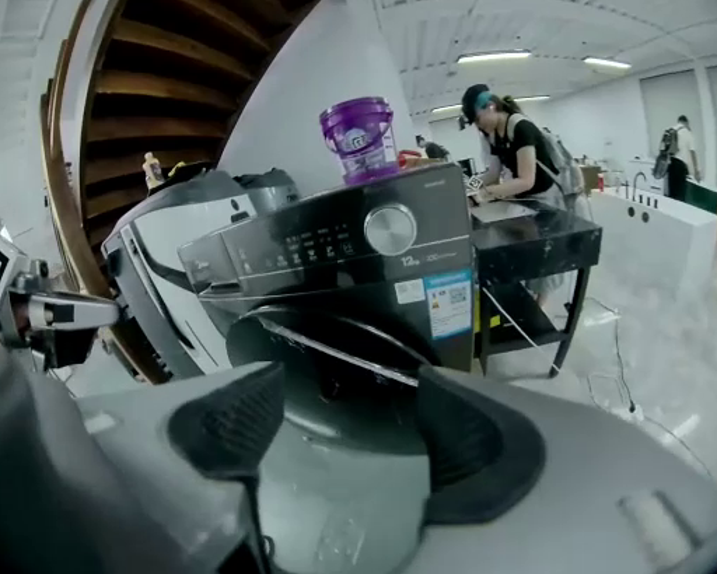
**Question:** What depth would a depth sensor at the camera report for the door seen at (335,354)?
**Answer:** 12.4 inches

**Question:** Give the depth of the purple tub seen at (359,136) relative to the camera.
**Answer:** 14.1 inches

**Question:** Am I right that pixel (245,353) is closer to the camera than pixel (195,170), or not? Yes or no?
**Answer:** yes

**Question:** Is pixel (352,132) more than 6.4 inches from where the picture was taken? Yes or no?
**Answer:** yes

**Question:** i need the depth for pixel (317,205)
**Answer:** 10.2 inches

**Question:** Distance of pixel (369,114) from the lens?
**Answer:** 13.4 inches

